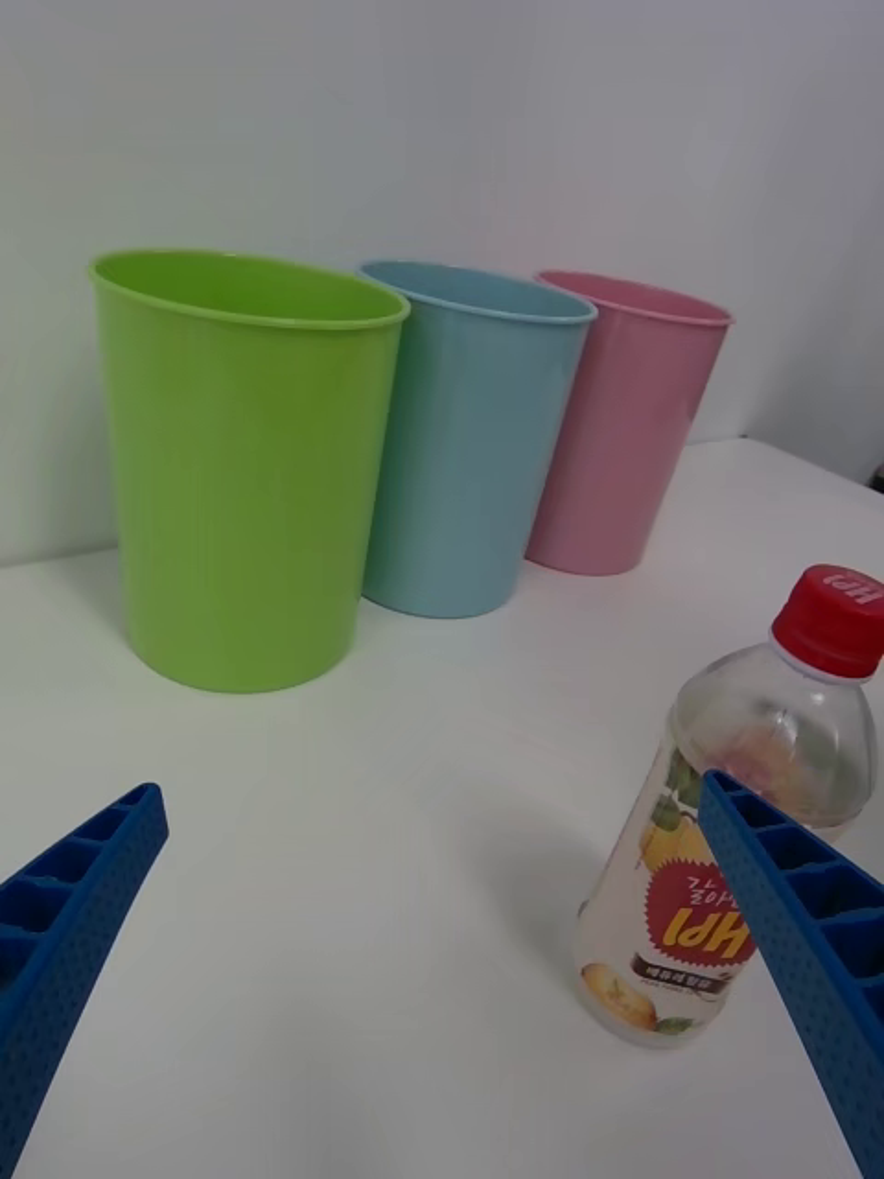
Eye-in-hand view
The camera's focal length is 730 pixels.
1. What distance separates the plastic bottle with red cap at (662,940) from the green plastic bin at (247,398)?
Approximately 0.289 m
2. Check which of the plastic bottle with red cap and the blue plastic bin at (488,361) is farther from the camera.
The blue plastic bin
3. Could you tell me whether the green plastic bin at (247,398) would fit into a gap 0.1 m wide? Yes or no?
No
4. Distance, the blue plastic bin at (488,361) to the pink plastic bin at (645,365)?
Approximately 0.158 m
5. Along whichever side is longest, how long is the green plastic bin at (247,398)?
Approximately 0.265 m
